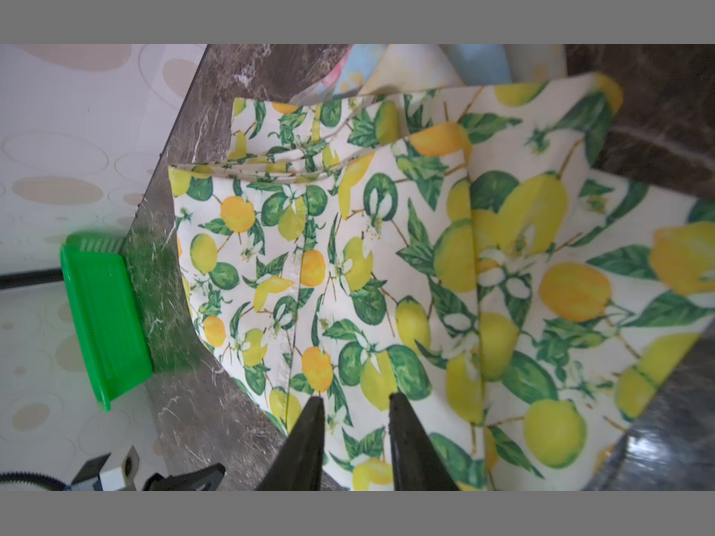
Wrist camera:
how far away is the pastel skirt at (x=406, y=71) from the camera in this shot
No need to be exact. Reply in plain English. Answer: Roughly 10 cm.
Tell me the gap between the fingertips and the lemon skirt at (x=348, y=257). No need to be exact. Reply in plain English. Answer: I'd put it at 6 cm.
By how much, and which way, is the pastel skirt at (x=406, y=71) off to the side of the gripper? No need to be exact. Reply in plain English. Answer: 2 cm to the right.
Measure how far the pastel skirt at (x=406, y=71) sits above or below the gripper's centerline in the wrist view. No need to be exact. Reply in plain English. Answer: About 11 cm up.
